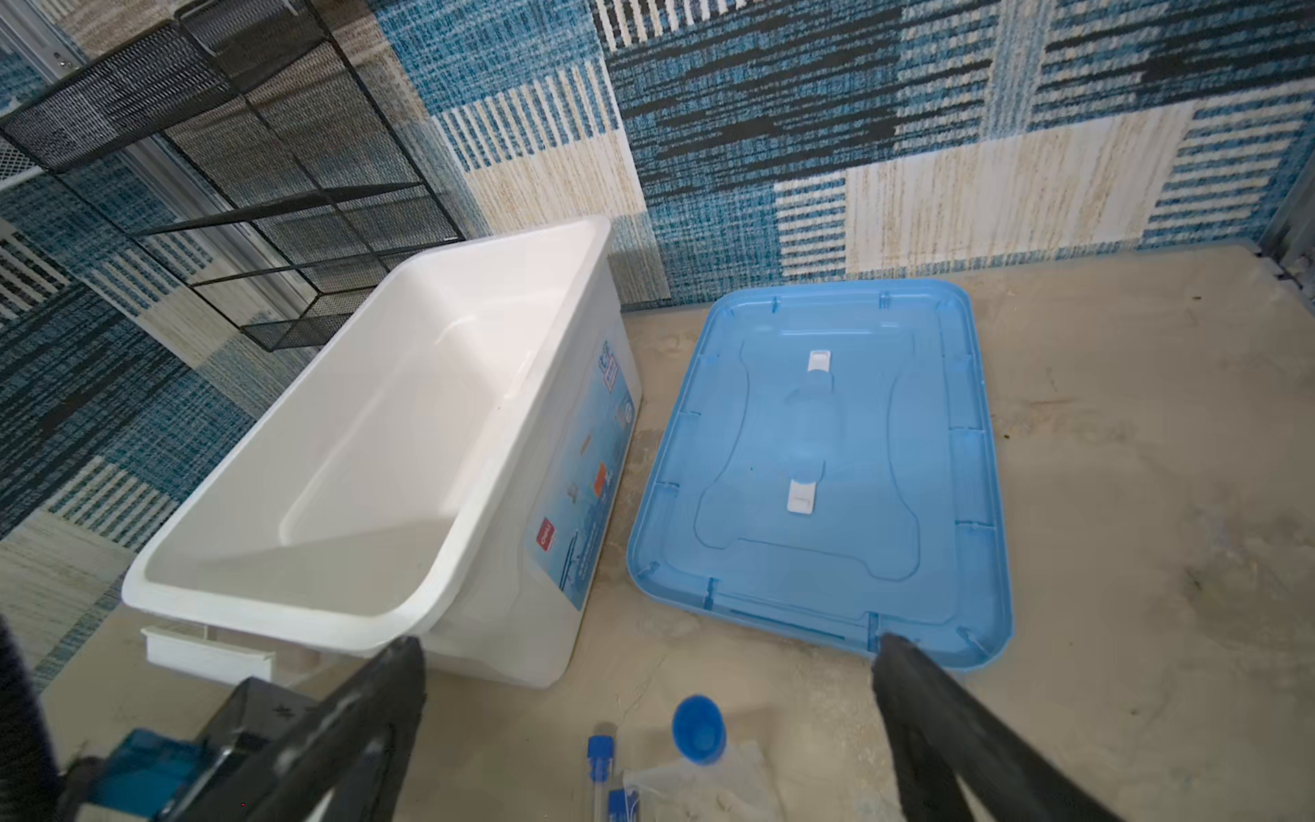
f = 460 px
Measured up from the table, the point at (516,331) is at 8.8 cm.
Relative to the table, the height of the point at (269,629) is 17.3 cm.
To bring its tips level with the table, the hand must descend 23.1 cm.
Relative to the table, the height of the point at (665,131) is 17.3 cm.
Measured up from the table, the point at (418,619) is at 17.3 cm.
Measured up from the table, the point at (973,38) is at 18.1 cm.
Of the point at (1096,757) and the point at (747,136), the point at (747,136) is higher.
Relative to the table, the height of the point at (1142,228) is 0.0 cm.
